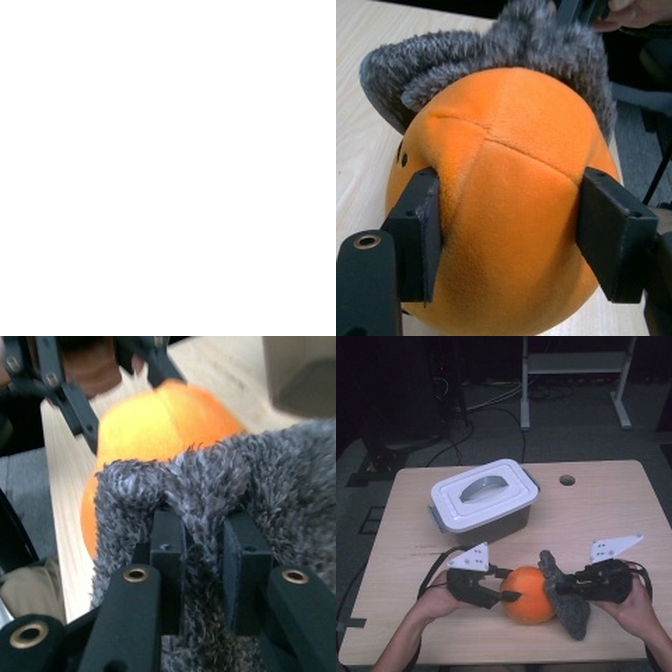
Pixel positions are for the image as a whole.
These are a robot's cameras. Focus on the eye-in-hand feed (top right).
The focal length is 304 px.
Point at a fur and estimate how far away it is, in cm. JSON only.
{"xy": [493, 56], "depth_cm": 12.6}
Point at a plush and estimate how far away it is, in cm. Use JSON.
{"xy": [507, 203], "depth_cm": 8.9}
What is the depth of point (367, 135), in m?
0.281
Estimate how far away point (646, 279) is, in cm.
6.9
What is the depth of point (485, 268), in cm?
9.0
